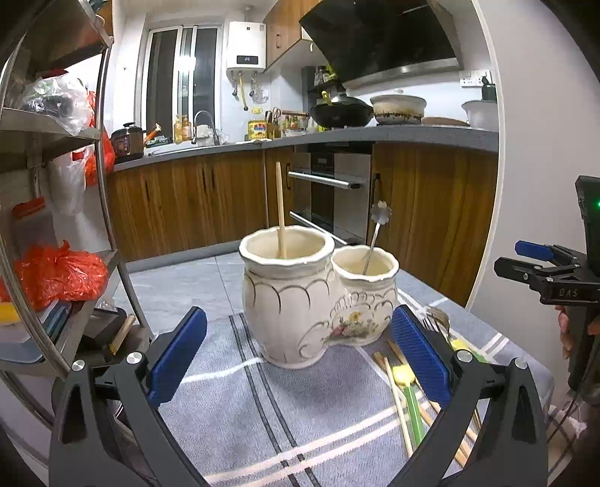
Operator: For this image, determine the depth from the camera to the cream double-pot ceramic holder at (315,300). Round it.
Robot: 18 cm
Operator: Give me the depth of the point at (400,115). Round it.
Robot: 72 cm
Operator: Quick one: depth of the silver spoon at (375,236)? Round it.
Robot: 27 cm
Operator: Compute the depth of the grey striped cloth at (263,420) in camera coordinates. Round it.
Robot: 16 cm
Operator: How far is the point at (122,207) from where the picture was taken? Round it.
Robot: 120 cm
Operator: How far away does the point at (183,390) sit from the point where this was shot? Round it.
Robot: 18 cm
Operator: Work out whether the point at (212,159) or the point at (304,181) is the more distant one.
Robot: the point at (212,159)
